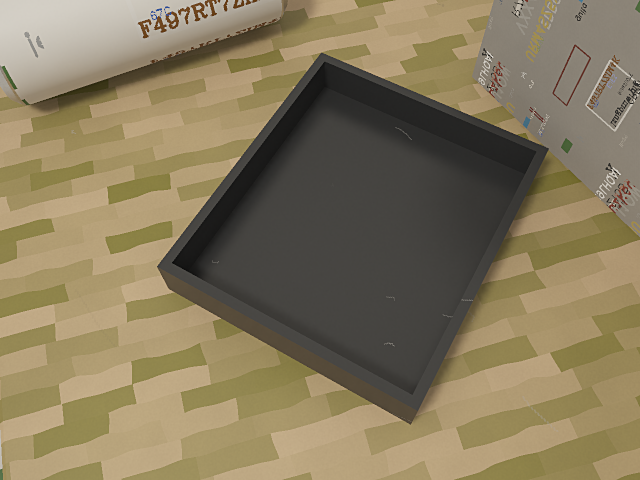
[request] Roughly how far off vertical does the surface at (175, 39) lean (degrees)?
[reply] 5 deg
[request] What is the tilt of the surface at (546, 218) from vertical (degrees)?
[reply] 90 deg
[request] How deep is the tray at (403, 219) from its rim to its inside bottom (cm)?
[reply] 1.7 cm
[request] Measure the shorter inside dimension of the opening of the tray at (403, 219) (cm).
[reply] 10.0 cm
